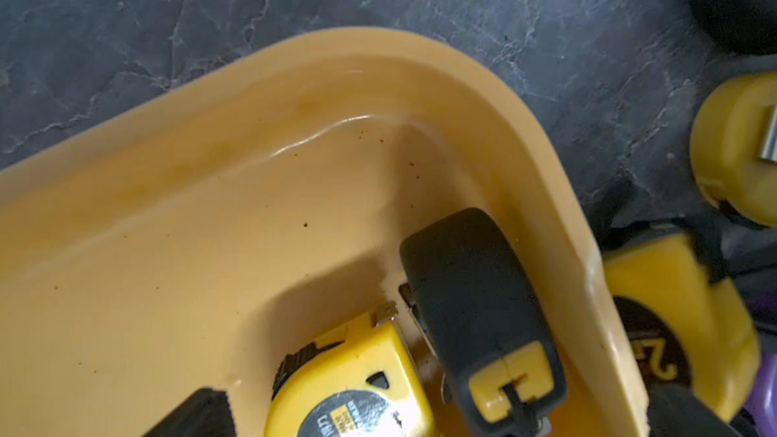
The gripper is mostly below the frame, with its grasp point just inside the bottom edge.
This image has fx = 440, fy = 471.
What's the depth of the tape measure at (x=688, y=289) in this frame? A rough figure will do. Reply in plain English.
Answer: The tape measure at (x=688, y=289) sits about 134 millimeters away.
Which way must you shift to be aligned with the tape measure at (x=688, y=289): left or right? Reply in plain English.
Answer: The tape measure at (x=688, y=289)? right.
